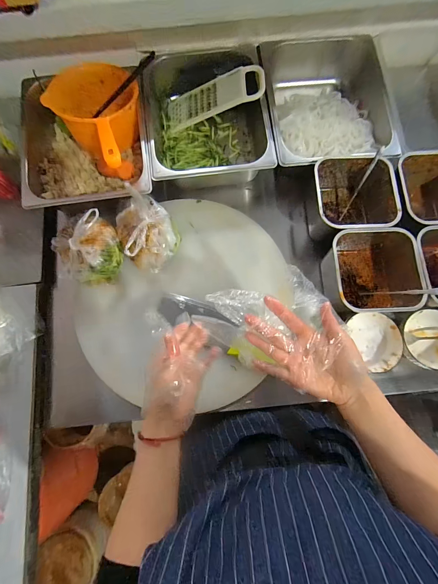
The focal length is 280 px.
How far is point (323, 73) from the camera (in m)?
0.605
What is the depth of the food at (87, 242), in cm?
56.8
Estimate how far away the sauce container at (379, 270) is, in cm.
55.1
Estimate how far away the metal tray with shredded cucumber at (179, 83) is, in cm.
65.1
